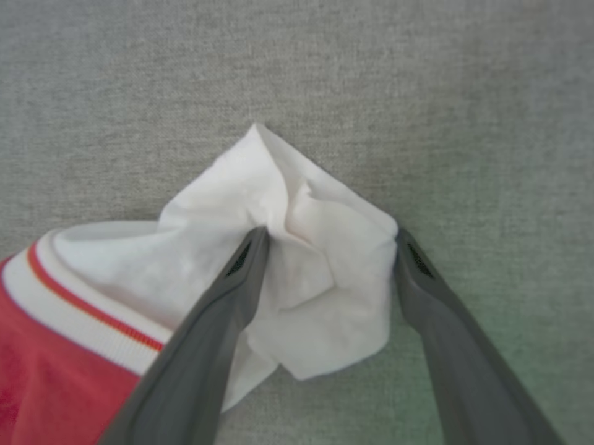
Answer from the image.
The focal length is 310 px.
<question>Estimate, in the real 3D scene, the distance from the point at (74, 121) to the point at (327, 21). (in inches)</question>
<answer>3.8 in</answer>
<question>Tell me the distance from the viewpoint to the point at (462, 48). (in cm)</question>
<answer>8.3 cm</answer>
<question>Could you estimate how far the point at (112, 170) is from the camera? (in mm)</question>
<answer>110 mm</answer>
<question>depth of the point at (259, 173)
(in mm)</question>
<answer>91 mm</answer>
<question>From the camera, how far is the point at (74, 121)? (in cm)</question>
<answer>11.3 cm</answer>
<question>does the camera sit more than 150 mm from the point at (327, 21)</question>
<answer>no</answer>
